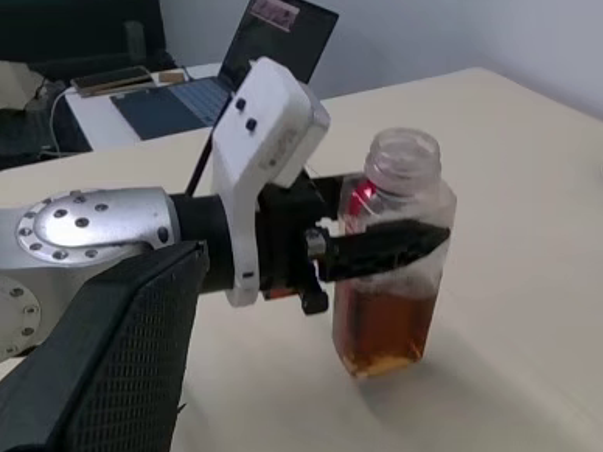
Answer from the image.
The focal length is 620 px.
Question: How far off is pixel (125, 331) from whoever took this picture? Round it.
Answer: It's about 7 cm away.

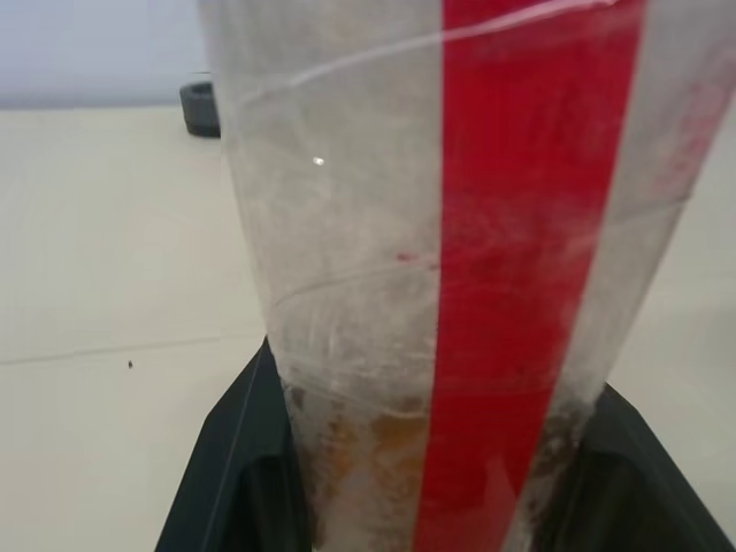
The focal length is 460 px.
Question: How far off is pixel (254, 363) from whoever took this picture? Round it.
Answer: It's about 8 cm away.

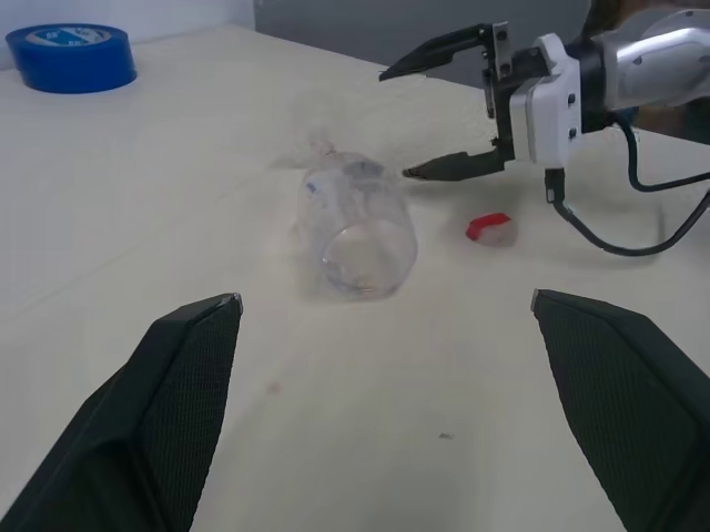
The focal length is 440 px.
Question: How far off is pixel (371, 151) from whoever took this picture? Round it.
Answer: It's about 40 cm away.

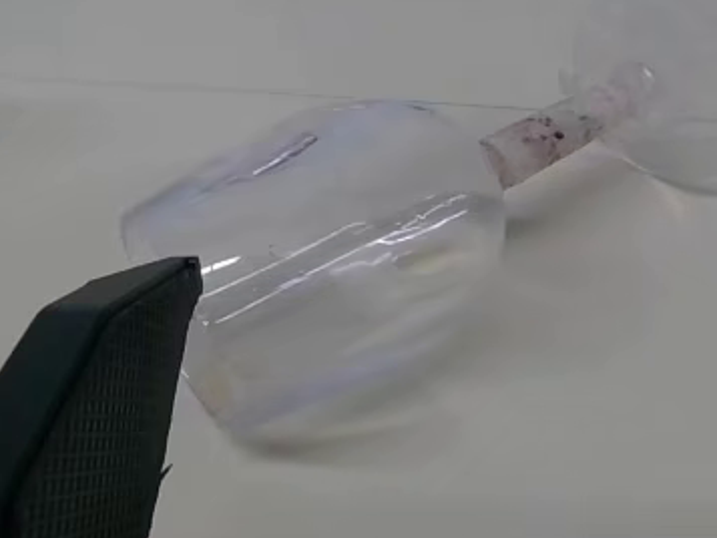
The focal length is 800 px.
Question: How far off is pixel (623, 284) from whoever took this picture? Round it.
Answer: It's about 23 cm away.

